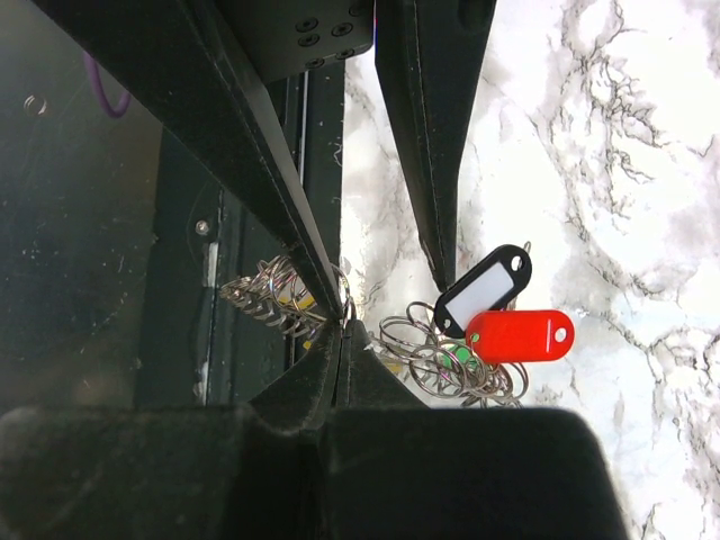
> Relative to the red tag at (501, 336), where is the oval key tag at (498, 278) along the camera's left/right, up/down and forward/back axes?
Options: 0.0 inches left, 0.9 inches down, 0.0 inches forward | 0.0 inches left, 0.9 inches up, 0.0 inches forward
0.0 inches left, 0.9 inches up, 0.0 inches forward
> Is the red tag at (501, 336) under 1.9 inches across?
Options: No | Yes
Yes
